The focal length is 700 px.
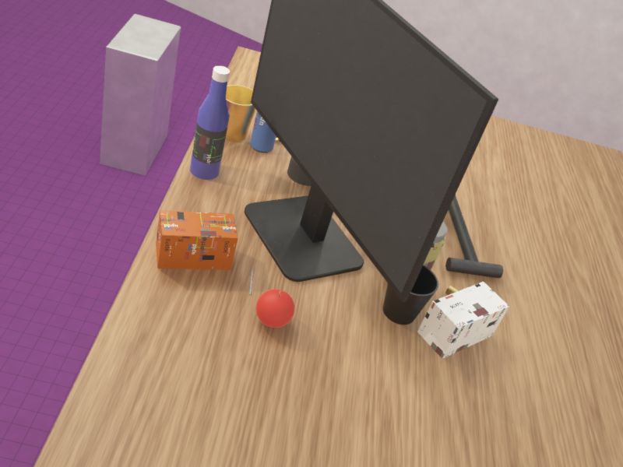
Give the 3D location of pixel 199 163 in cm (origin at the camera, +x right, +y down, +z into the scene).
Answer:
(-22.2, -13.9, 138.7)

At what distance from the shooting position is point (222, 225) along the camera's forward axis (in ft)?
3.917

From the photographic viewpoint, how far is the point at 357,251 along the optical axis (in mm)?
1332

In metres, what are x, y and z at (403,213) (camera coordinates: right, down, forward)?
(0.138, -0.030, 1.051)

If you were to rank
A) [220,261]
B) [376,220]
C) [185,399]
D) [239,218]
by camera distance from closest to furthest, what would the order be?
[185,399] → [376,220] → [220,261] → [239,218]

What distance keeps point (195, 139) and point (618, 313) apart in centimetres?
90.9

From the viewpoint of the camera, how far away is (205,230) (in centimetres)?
117.3

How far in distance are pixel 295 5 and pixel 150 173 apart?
69.07 inches

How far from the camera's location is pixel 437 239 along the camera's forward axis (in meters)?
1.208

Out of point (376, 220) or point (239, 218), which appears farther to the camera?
point (239, 218)

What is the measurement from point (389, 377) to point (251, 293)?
272mm

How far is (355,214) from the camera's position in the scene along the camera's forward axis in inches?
45.77

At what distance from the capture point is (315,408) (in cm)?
104.2

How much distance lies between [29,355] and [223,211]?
1.057m

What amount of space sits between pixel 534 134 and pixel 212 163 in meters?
0.981

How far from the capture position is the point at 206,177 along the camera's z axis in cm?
140.6

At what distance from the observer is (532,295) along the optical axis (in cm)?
137.3

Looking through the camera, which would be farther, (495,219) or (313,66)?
(495,219)

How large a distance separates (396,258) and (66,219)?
5.856 ft

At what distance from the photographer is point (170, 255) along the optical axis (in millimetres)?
1173

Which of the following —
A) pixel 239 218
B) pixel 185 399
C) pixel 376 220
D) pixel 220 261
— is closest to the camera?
pixel 185 399

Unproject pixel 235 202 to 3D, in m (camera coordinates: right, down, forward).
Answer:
(-0.150, -0.061, 1.375)

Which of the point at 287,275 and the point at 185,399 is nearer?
the point at 185,399
